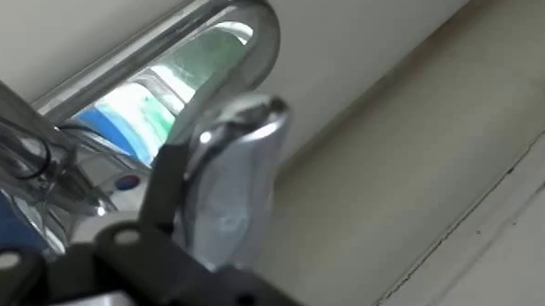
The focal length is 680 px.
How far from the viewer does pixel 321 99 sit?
358 mm

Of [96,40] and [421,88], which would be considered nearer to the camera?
[96,40]

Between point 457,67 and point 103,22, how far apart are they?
0.20 metres

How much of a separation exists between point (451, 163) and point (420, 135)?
0.02 meters

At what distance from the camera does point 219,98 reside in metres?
0.31

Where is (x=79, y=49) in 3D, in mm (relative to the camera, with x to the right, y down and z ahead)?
(-83, -45, 285)

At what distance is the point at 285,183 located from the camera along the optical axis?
361 mm

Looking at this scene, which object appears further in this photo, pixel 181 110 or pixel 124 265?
pixel 181 110

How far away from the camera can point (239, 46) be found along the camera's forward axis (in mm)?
311

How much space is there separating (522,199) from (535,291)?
0.05m

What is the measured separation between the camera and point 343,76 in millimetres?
363

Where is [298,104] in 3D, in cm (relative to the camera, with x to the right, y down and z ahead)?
(1.3, -2.5, 35.0)

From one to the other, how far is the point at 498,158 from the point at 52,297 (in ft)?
0.89

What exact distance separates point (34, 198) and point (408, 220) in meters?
0.17

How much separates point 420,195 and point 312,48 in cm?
9.1

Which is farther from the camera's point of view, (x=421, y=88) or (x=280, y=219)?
(x=421, y=88)

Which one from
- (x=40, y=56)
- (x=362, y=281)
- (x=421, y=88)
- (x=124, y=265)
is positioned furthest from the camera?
(x=421, y=88)

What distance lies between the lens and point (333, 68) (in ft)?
1.17

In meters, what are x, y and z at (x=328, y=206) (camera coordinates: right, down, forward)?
(0.028, 0.026, 0.341)

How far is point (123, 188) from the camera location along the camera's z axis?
0.22m

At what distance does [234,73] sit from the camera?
31.3cm

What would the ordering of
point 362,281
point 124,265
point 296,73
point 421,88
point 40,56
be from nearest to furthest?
point 124,265 < point 40,56 < point 362,281 < point 296,73 < point 421,88

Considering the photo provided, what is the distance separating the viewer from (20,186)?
228 mm
